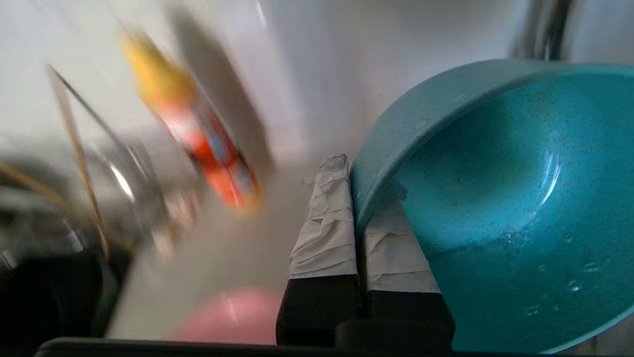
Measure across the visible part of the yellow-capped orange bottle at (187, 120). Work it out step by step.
Real size ≈ 5.8 cm
Edge pixels: (170, 135), (209, 103)
Size in pixels = √((209 - 170)² + (135 - 103)²) = 50 px
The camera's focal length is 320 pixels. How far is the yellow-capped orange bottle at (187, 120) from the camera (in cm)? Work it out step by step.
Depth = focal length × real size / size in pixels = 320 × 5.8 / 50 = 37.1 cm
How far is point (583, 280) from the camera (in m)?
0.152
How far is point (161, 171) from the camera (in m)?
0.532
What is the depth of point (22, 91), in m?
0.459
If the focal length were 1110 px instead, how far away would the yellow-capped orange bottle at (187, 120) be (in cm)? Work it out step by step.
Depth = focal length × real size / size in pixels = 1110 × 5.8 / 50 = 128.8 cm
